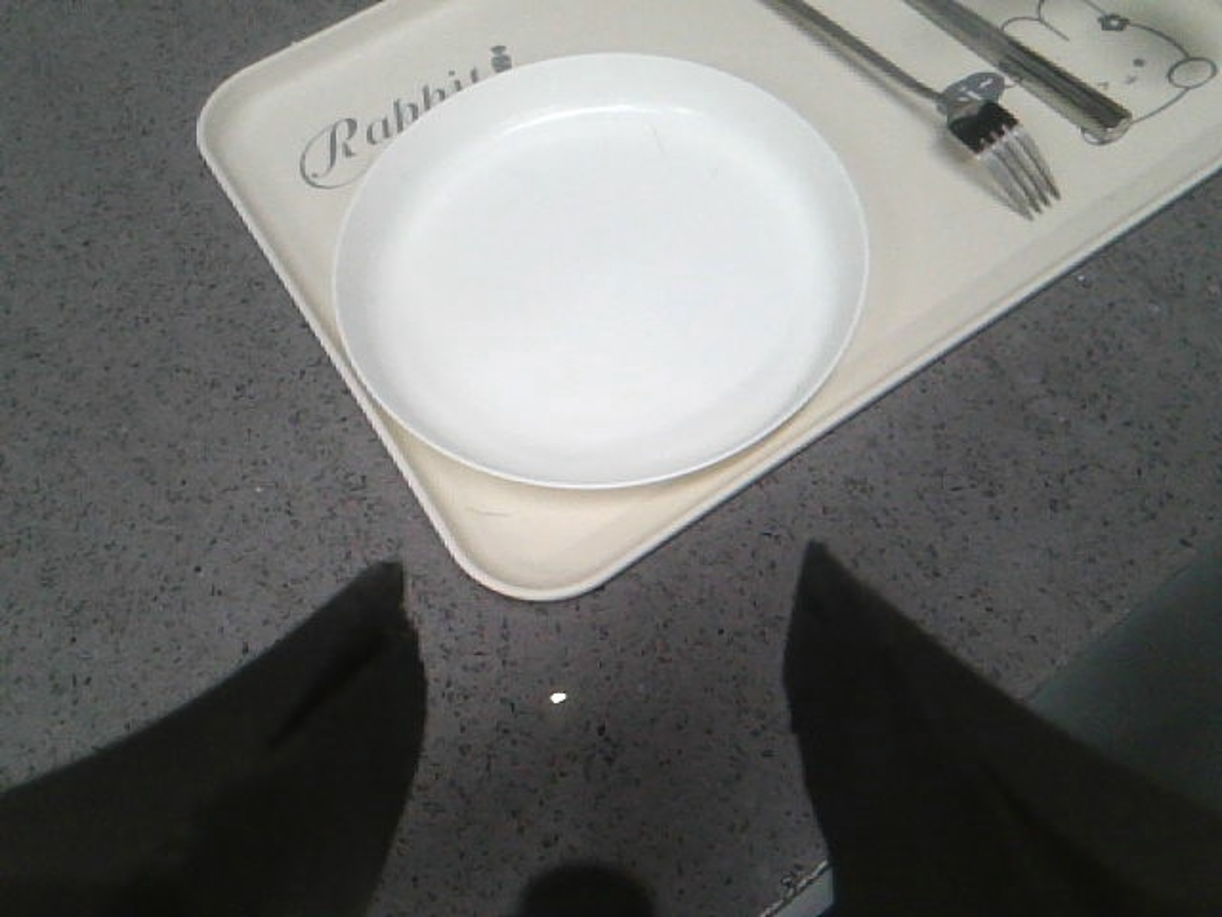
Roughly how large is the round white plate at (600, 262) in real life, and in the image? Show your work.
Actual size ≈ 18.0 cm
Edge pixels: (337, 270), (865, 270)
Size in pixels = 865 - 337 = 528 px
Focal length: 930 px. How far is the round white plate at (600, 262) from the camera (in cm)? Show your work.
Distance from the camera = focal length × actual size / size in pixels = 930 × 18.0 / 528 = 31.7 cm
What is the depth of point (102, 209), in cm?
37.2
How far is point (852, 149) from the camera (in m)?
0.36
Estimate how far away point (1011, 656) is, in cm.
26.6
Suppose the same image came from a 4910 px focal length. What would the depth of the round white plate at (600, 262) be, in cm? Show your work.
Distance from the camera = focal length × actual size / size in pixels = 4910 × 18.0 / 528 = 167.4 cm
